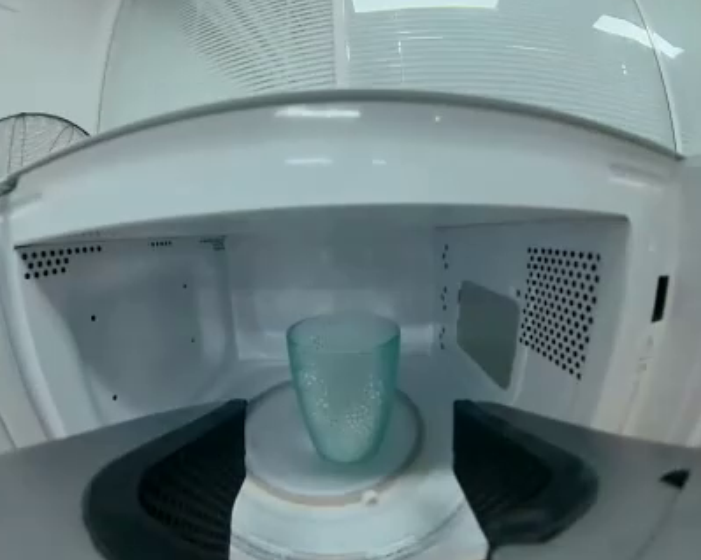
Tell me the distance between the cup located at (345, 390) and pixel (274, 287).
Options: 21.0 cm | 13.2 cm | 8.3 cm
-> 21.0 cm
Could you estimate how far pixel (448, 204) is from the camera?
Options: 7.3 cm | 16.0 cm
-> 7.3 cm
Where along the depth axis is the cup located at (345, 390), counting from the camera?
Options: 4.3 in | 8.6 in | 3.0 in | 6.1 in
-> 6.1 in
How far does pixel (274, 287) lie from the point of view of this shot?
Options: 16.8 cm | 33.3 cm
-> 33.3 cm
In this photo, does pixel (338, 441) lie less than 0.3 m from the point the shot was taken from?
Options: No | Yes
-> Yes
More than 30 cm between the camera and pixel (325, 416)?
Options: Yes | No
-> No
